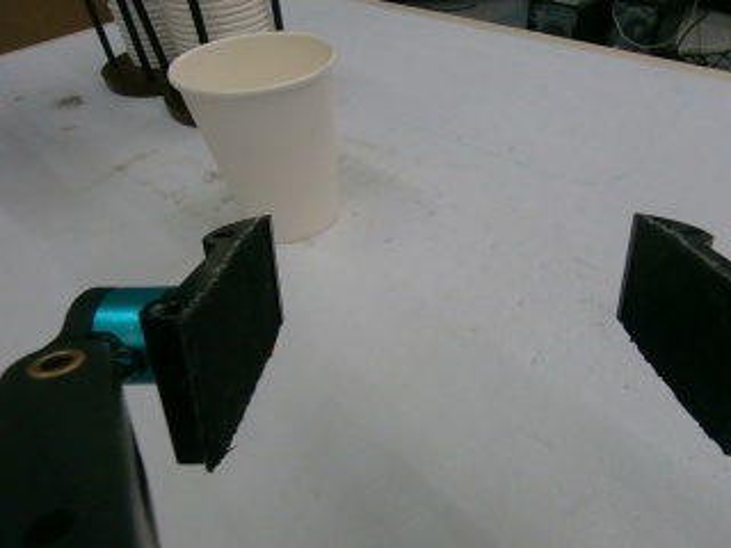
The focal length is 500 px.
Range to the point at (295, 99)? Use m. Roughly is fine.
0.22
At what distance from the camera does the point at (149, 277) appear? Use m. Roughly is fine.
0.27
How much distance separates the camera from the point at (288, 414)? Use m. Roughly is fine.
0.20
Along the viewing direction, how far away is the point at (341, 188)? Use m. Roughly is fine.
0.31
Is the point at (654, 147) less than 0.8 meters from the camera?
Yes.
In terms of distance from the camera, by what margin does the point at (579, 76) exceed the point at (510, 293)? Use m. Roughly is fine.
0.16
